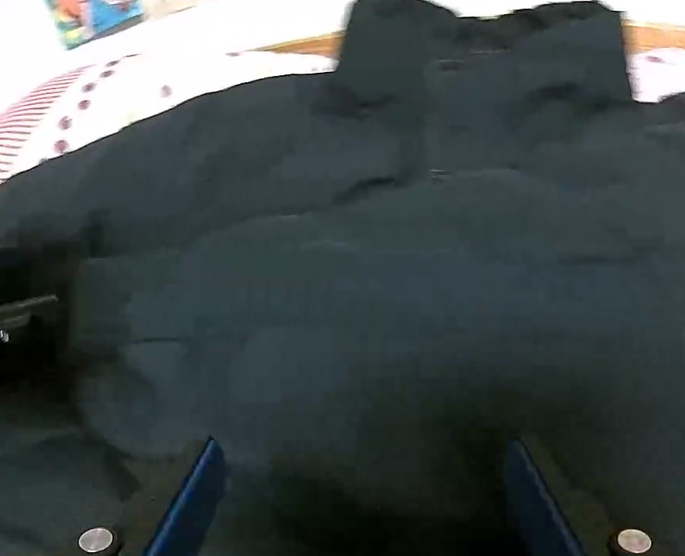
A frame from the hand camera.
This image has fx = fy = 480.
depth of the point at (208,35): 78.2 cm
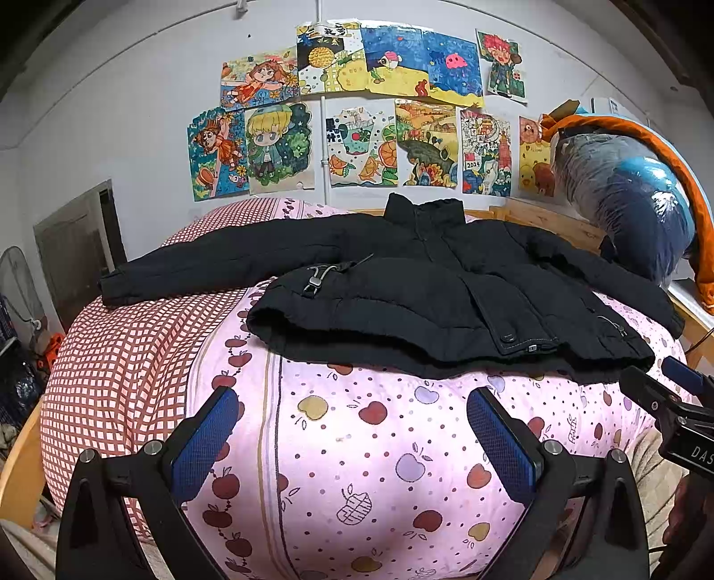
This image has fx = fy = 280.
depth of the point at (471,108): 82.5 cm
